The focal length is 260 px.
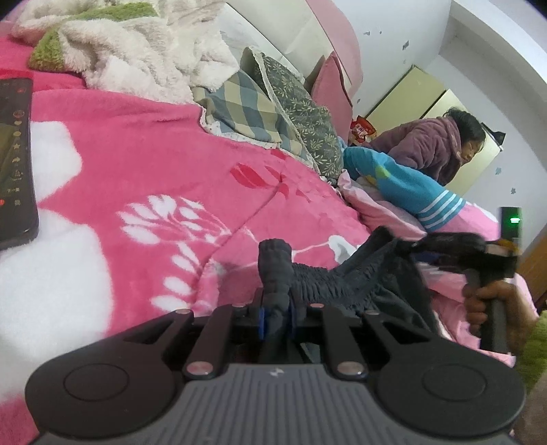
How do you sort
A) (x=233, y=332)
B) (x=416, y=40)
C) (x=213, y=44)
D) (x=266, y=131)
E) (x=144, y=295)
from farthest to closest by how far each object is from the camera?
(x=416, y=40) > (x=266, y=131) > (x=213, y=44) > (x=144, y=295) > (x=233, y=332)

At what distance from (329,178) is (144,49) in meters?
0.610

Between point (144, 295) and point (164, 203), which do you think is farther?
point (164, 203)

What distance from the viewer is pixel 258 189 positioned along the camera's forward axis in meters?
0.323

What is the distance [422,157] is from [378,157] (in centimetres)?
23.5

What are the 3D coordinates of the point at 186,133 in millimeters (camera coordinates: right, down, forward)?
(-107, -119, 277)

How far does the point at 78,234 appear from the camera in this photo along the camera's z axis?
9.5cm

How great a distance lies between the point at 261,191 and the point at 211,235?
156mm

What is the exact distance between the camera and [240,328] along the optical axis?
9.0cm

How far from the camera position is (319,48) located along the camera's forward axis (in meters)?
0.774

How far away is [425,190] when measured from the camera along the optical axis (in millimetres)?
628

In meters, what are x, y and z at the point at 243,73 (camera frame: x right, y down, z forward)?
(-0.071, -0.363, 0.496)

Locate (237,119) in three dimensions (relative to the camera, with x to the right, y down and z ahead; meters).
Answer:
(-0.071, -0.212, 0.441)

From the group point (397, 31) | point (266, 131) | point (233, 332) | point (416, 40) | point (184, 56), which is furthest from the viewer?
point (416, 40)

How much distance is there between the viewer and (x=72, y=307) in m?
0.072

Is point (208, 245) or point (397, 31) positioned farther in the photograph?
point (397, 31)

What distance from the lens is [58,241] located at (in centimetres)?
8.4

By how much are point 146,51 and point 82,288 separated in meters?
0.302

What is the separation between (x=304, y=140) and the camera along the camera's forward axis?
2.201 ft

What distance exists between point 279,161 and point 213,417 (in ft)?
1.597

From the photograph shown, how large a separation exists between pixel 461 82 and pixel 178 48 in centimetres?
289.6

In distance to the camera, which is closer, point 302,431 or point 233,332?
point 302,431

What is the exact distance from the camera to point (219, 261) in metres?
0.163
